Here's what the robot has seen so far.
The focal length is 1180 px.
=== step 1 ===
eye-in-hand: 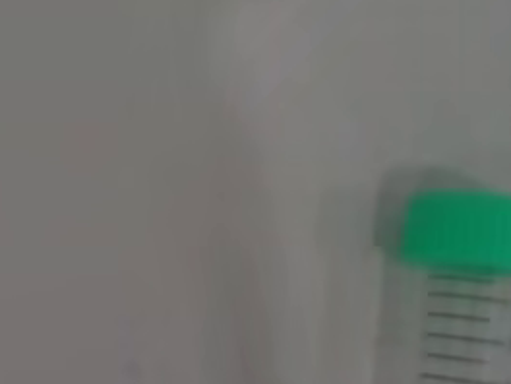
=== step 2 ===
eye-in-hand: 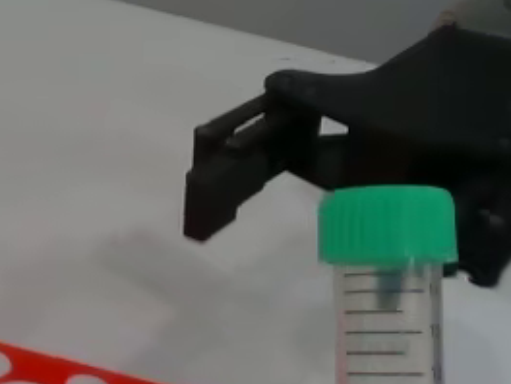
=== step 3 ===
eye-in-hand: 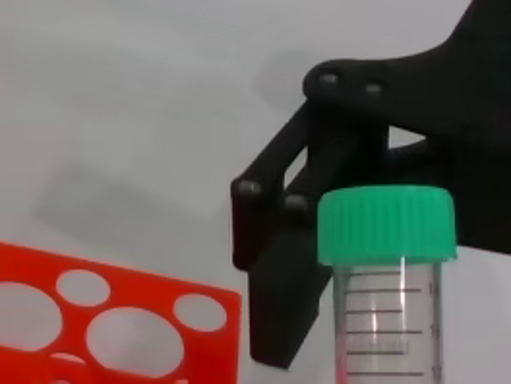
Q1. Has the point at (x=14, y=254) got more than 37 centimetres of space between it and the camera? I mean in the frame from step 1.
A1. No

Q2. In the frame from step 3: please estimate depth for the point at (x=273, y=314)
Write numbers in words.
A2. Twenty-six centimetres

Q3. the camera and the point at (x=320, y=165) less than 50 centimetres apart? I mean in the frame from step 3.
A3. Yes

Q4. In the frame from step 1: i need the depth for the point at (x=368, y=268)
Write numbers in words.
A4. Twenty-one centimetres

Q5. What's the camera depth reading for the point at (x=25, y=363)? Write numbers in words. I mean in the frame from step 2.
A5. Forty centimetres

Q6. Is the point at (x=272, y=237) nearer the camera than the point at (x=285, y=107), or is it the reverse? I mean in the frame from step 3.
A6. The point at (x=272, y=237)

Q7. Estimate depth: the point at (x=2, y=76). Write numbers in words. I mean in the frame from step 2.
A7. Seventy centimetres

